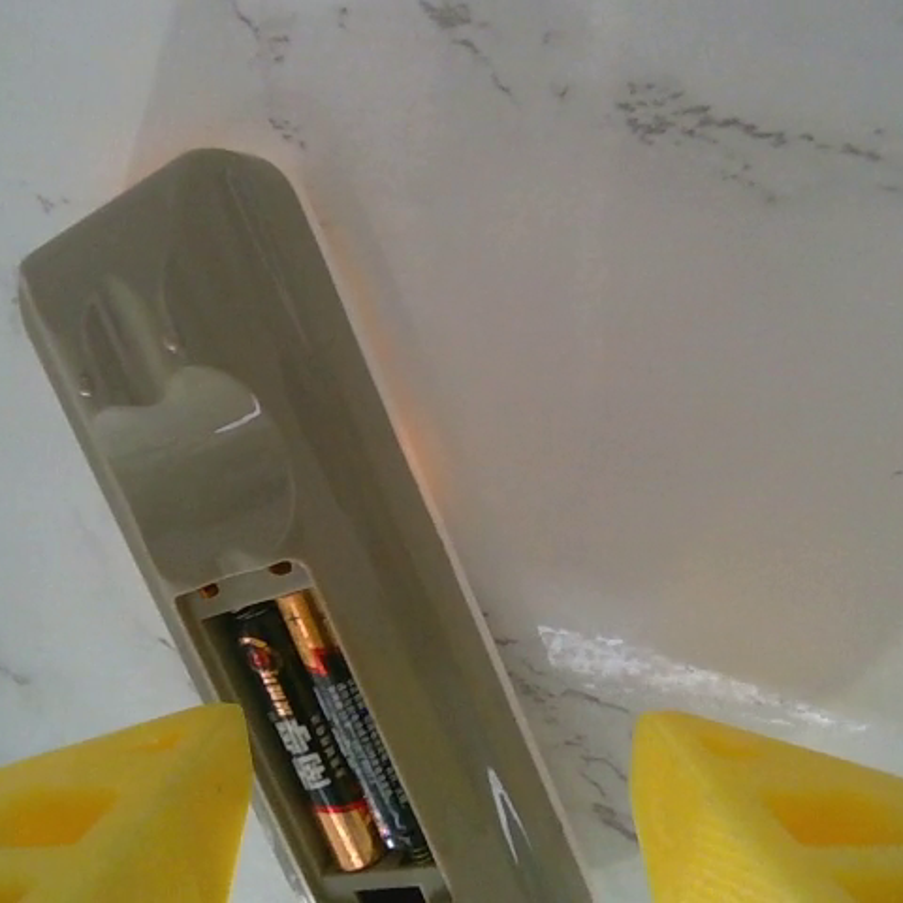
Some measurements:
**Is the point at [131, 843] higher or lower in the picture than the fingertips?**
The point at [131, 843] is lower in the picture.

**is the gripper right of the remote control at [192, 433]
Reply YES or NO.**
YES

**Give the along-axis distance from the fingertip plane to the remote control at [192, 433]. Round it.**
2 cm from the fingertips.

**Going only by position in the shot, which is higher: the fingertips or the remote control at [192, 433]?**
The remote control at [192, 433] is higher in the shot.

